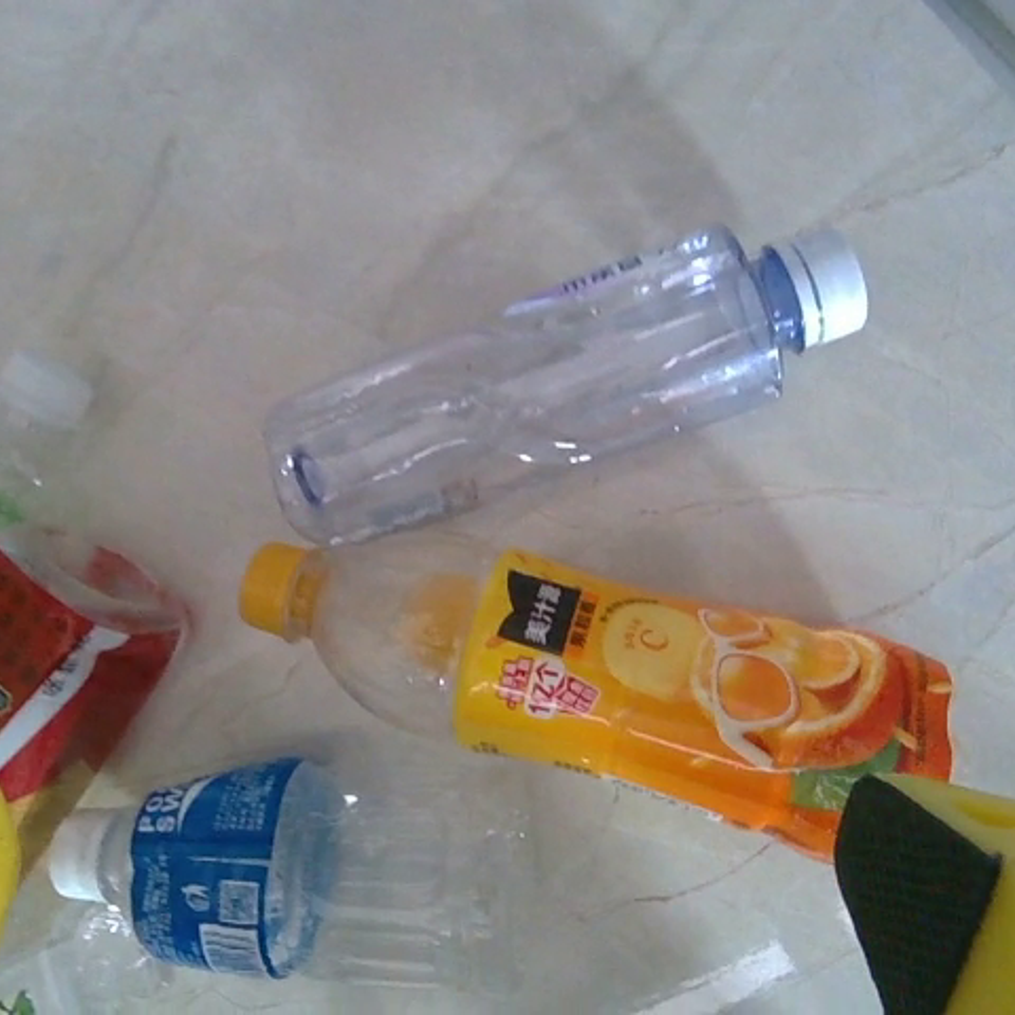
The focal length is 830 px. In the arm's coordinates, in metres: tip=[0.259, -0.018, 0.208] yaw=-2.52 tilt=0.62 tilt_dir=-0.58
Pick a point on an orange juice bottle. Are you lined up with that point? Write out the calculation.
Orange juice bottle: pixel (635, 677)
Spot straight below the gripper: (552, 693)
Gap right in the image ≈ 0.022 m
Gap up in the image ≈ 0.004 m
Image right, in the arm's axes = (cos(yaw), sin(yaw)) = (cos(-2.52), sin(-2.52)) = (-0.813, -0.582)
Image up, in the arm's axes = (-sin(yaw), cos(yaw)) = (0.582, -0.813)
Move = gap right · image right + gap up · image up = 0.022 · (-0.813, -0.582) + 0.004 · (0.582, -0.813) = (-0.016, -0.016) m
Target = tip + move = (0.259, -0.018) + (-0.016, -0.016) = (0.243, -0.034) m
Length of the move = √((-0.016)² + (-0.016)²) = 0.023 m
Lined up (within 0.02 m)? 0.023 ≥ 0.02, so no
